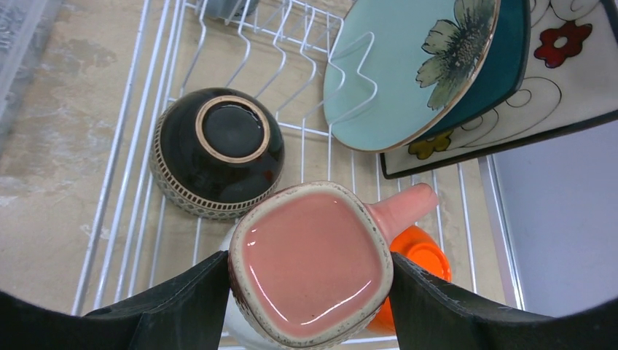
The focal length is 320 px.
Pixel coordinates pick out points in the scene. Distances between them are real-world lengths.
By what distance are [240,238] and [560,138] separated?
0.527 metres

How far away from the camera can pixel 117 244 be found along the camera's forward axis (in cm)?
25.2

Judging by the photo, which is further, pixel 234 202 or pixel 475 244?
pixel 475 244

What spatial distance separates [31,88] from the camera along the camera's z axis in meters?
0.258

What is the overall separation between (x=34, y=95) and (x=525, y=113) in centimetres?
41.0

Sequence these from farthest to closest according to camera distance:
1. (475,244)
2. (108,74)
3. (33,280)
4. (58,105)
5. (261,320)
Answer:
(475,244) > (108,74) > (58,105) > (33,280) > (261,320)

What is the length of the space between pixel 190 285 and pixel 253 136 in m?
0.152

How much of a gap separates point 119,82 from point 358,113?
8.93 inches

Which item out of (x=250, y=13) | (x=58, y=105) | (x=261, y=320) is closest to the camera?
(x=261, y=320)

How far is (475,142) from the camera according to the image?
287mm

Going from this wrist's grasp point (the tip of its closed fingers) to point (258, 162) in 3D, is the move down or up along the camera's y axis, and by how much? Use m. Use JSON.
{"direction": "up", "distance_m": 0.048}

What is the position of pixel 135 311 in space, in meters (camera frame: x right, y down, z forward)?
(-0.040, 0.030, 0.070)

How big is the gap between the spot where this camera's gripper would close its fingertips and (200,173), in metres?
0.116

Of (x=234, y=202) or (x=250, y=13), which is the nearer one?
(x=234, y=202)

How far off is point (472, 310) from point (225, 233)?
247 millimetres

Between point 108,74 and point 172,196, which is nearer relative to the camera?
point 172,196

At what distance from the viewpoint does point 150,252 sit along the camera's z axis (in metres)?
0.260

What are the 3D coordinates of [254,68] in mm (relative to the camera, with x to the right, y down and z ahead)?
(-67, -124, 354)

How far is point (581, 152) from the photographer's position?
432 mm

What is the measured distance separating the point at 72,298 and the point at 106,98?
0.550 ft

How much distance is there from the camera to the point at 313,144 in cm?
35.7

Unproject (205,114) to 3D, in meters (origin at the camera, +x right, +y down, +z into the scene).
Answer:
(-0.076, -0.045, 0.221)

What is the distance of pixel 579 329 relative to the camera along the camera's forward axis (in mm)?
43

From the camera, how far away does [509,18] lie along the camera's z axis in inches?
9.27

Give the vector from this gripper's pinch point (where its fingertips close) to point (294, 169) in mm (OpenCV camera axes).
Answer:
(-20, -46, 191)

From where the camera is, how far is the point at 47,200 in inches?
9.51

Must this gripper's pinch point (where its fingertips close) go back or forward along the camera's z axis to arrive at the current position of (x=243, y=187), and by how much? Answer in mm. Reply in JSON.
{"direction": "forward", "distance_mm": 88}
